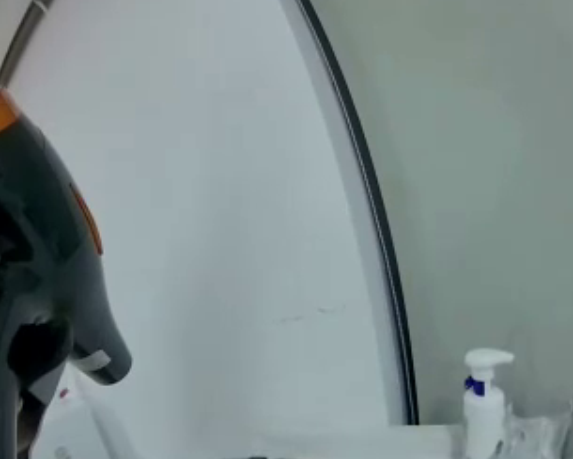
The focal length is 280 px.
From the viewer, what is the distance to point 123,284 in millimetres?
653

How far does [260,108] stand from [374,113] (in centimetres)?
22.1

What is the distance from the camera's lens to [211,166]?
1.741 feet

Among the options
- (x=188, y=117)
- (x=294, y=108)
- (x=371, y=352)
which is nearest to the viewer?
(x=371, y=352)

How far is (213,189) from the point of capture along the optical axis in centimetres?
52.7

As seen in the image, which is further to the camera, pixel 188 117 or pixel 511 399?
pixel 188 117

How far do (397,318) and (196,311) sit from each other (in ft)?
1.335

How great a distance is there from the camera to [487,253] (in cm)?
44.7

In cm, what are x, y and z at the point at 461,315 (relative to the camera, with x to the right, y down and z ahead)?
(31.5, 13.3, 45.4)

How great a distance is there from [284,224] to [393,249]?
0.238m

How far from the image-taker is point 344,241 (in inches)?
16.21

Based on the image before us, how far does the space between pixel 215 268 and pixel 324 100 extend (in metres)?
0.342

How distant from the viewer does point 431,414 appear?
44.8 cm

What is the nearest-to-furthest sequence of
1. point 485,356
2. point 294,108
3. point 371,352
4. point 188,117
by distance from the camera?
point 485,356
point 371,352
point 294,108
point 188,117

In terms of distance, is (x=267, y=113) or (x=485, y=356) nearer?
(x=485, y=356)

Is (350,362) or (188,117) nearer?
(350,362)

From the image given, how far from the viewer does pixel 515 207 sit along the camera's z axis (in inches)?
17.02

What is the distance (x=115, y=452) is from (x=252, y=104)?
1.148 m

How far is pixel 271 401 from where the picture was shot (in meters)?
0.445

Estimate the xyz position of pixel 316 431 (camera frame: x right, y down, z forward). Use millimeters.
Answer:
(59, 336, 399)

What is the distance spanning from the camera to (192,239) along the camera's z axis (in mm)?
545

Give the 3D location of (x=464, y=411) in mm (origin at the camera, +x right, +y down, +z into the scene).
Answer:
(213, 190, 253)

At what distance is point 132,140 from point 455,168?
0.681 meters
